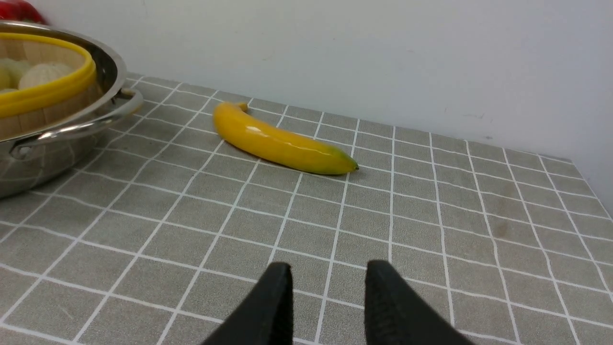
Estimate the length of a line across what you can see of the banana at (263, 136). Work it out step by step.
True span ~ 16.8 cm
Endpoints: (213, 112), (343, 174)
Span in the image = sqrt((343 - 213)**2 + (174 - 112)**2) = 144 px
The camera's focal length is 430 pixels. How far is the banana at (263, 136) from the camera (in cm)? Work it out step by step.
Depth = focal length * true span / span in the image = 430 * 16.8 / 144 = 50.2 cm
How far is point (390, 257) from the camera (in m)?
0.377
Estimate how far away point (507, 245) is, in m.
0.413
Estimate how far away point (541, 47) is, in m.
0.521
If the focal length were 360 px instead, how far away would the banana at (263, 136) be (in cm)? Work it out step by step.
Depth = focal length * true span / span in the image = 360 * 16.8 / 144 = 42.0 cm
